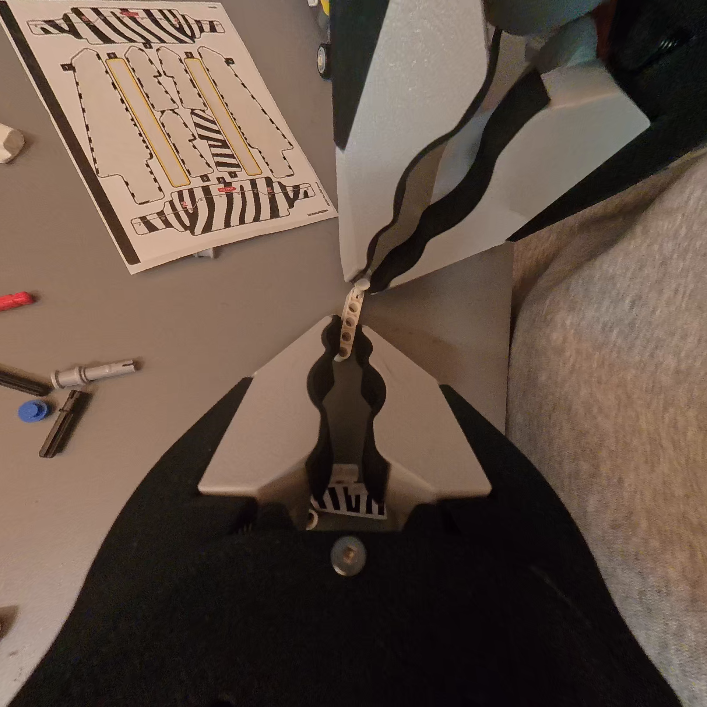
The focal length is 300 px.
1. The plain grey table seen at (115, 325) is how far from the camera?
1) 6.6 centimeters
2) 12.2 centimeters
2
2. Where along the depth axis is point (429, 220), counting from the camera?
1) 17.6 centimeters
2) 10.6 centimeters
2
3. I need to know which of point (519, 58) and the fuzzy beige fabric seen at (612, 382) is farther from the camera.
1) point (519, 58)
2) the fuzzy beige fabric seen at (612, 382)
1
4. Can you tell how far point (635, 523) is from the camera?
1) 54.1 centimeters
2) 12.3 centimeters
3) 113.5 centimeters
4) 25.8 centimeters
2
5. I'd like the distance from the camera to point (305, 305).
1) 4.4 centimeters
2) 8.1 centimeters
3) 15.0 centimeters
3
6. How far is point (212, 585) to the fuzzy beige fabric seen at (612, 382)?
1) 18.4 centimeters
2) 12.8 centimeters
1
